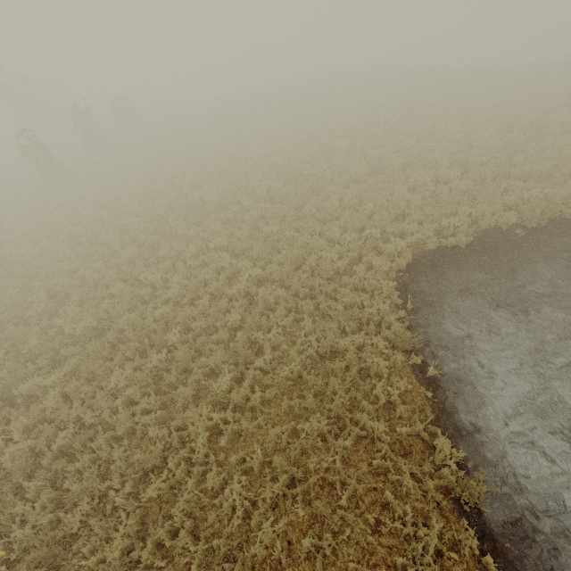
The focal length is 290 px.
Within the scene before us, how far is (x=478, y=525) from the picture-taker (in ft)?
14.5

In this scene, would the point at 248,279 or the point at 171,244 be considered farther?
the point at 171,244

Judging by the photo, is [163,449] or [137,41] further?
[137,41]

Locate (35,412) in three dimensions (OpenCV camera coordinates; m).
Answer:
(-5.85, 2.97, 6.68)

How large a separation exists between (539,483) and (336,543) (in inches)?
139

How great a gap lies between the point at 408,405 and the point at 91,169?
24.5 meters

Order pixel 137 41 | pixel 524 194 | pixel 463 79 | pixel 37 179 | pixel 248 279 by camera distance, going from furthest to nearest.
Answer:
pixel 137 41 > pixel 463 79 > pixel 37 179 > pixel 524 194 > pixel 248 279

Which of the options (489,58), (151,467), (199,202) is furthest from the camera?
(489,58)

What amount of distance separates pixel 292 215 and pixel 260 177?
4.28 metres

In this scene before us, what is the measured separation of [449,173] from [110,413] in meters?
13.9

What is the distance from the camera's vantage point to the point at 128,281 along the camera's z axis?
1055 cm

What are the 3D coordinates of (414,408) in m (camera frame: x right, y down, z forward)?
(2.61, 2.48, 5.77)

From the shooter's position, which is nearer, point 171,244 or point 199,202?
point 171,244

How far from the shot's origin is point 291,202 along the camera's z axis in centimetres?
1276

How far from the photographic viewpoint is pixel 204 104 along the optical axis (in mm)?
31703

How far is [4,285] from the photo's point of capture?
436 inches

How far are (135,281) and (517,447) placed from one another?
448 inches

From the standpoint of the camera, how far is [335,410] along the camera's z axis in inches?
221

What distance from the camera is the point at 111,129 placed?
2981 cm

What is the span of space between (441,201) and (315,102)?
1803 cm

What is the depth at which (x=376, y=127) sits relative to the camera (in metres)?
16.5

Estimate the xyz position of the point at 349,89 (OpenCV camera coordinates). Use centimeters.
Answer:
(572, -1756, 2559)

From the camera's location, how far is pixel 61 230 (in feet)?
42.9
